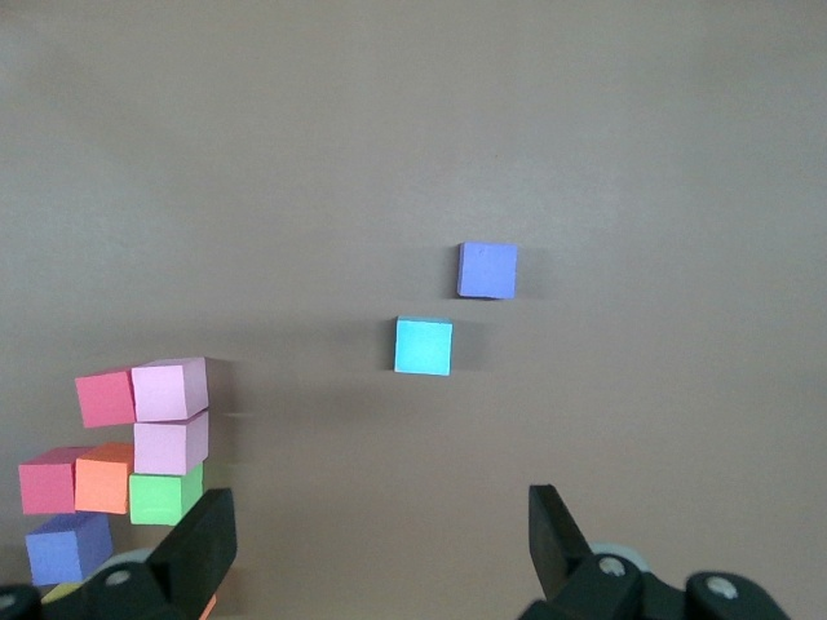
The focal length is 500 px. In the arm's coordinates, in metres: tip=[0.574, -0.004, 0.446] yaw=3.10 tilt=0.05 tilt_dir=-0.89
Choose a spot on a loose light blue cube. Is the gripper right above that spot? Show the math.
Loose light blue cube: pixel (425, 348)
Going straight down, the gripper lands at: (415, 338)
Error right in the picture ≈ 0.011 m
Error up in the picture ≈ -0.012 m
Picture right, in the arm's axes = (cos(yaw), sin(yaw)) = (cos(3.10), sin(3.10)) = (-0.999, 0.042)
Picture up, in the arm's axes = (-sin(yaw), cos(yaw)) = (-0.042, -0.999)
Move = error right × picture right + error up × picture up = 0.011 × (-0.999, 0.042) + (-0.012) × (-0.042, -0.999) = (-0.010, 0.012) m
Goal = tip + move = (0.574, -0.004) + (-0.010, 0.012) = (0.564, 0.008) m
Length of the move = √((-0.010)² + 0.012²) = 0.016 m
Lined up (within 0.02 m)? 0.016 < 0.02, so yes
